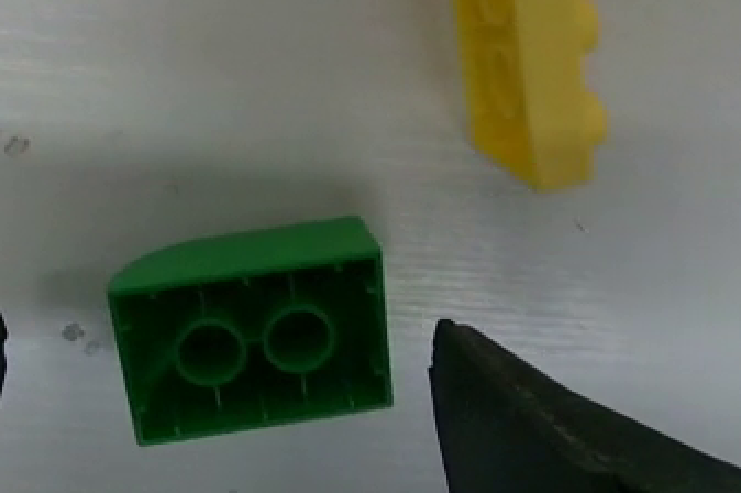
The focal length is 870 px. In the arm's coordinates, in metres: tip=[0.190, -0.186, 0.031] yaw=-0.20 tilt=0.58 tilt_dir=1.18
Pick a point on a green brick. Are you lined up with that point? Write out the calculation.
Green brick: pixel (242, 331)
Going straight down, the gripper lands at: (209, 330)
Error right in the picture ≈ 0.006 m
Error up in the picture ≈ -0.001 m
Picture right, in the arm's axes = (cos(yaw), sin(yaw)) = (cos(-0.20), sin(-0.20)) = (0.980, -0.199)
Picture up, in the arm's axes = (-sin(yaw), cos(yaw)) = (0.199, 0.980)
Move = error right · picture right + error up · picture up = 0.006 · (0.980, -0.199) + (-0.001) · (0.199, 0.980) = (0.006, -0.002) m
Goal = tip + move = (0.190, -0.186) + (0.006, -0.002) = (0.196, -0.188) m
Distance to move = √(0.006² + (-0.002)²) = 0.006 m
Lined up (within 0.02 m)? 0.006 < 0.02, so yes
